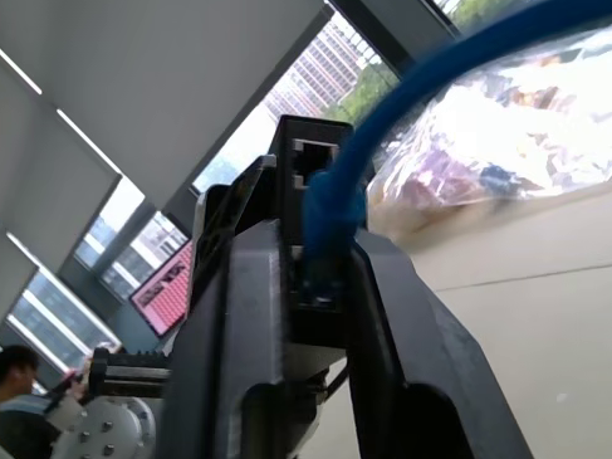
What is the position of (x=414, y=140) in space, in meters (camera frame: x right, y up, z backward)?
(0.144, 0.120, -0.675)

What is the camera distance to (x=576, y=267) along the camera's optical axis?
1.261 feet

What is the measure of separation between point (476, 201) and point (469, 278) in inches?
5.05

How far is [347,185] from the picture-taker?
0.079 m

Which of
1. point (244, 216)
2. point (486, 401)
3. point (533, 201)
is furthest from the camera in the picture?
point (533, 201)

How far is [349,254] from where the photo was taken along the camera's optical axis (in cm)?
8.4

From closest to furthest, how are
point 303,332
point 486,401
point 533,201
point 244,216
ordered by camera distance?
point 486,401 → point 303,332 → point 244,216 → point 533,201

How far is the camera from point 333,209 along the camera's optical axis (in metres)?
0.082

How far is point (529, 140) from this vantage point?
54.0 centimetres

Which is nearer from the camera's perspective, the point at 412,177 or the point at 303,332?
the point at 303,332

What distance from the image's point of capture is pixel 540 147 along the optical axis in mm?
521

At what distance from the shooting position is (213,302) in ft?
0.229

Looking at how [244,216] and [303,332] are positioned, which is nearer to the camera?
[303,332]

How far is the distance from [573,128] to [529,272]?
0.579 ft

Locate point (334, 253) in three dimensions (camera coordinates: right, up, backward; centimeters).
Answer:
(0.5, -0.4, -8.7)

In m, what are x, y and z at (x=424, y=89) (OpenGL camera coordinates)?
(0.016, 0.019, -0.066)

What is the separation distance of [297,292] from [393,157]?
0.623 meters

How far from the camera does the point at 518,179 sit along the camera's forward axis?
1.723ft

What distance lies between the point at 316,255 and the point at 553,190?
0.456m

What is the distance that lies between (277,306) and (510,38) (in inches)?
1.75

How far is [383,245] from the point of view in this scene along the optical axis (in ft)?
0.270

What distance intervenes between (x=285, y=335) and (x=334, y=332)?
28 millimetres

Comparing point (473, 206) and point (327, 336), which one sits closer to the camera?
point (327, 336)
